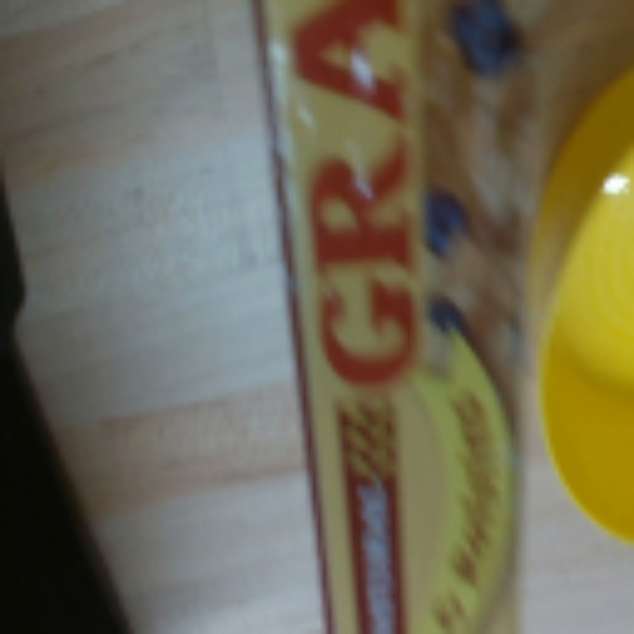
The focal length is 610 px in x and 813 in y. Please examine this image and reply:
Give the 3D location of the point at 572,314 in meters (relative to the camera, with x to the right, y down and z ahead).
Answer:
(0.092, 0.000, 0.222)

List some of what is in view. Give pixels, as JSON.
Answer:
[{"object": "yellow bowl", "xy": [591, 299]}, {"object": "granola bar", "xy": [398, 349]}]

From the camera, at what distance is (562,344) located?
22.4cm

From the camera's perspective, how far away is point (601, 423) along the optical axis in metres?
0.225

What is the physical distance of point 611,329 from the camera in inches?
8.84

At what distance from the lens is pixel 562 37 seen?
0.186 m

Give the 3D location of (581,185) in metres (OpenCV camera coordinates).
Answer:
(0.076, -0.028, 0.178)

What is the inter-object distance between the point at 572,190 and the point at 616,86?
0.030 m

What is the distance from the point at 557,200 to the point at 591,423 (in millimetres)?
69

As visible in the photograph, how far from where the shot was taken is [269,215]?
0.663 feet

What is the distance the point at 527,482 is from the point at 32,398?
0.192 m

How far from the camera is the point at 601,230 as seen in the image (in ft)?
0.691

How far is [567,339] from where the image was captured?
0.225 meters

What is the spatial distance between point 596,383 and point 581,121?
0.078 metres

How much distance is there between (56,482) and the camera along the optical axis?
0.240m
